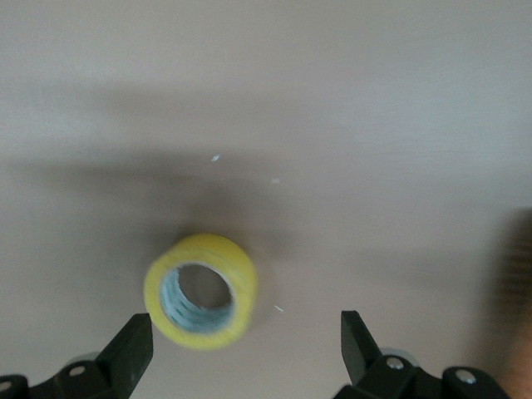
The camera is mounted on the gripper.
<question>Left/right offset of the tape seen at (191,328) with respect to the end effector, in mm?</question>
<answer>65 millimeters left</answer>
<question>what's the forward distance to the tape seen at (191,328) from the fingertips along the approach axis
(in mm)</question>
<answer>152 millimeters</answer>
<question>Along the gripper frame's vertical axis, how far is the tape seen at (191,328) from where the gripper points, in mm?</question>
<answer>88 millimeters down</answer>
